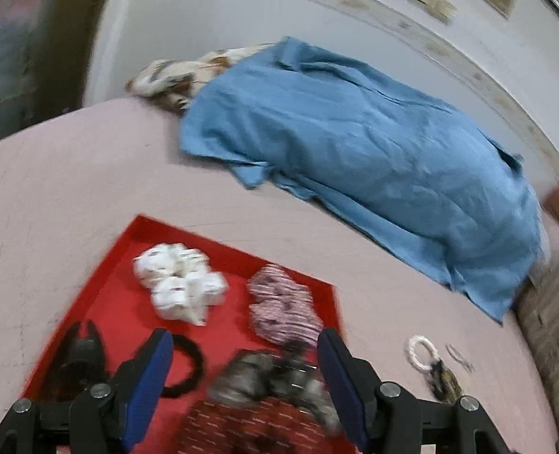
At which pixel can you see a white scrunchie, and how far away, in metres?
(181, 288), 0.213 metres

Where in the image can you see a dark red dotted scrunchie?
(243, 449)

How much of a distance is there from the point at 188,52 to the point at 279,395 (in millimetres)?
1013

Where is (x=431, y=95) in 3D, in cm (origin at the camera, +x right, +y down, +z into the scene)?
(50.4, -43.7, 76.9)

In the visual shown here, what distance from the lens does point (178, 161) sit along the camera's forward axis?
48.2 centimetres

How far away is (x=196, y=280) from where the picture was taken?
225mm

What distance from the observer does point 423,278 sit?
0.547 m

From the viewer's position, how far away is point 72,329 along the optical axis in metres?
0.150

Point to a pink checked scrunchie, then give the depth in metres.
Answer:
[283, 310], 0.260 metres

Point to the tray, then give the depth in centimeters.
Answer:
(118,272), 23.8 centimeters

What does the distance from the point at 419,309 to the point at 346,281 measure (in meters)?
0.160

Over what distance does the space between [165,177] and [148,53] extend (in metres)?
0.751

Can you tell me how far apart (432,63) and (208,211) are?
855 millimetres

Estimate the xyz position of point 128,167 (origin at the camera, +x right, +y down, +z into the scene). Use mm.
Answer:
(-236, -101, 405)

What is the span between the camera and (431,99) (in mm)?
736

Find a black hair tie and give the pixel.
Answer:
[188,368]

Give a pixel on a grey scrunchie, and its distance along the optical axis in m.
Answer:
[267,376], 0.179 m

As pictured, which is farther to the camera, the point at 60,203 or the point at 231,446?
the point at 60,203

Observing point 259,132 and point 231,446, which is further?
point 259,132

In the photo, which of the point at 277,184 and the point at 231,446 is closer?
the point at 231,446

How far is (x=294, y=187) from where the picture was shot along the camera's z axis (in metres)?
0.593

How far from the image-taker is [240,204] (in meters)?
0.452

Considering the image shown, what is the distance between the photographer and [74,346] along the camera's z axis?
0.140 metres
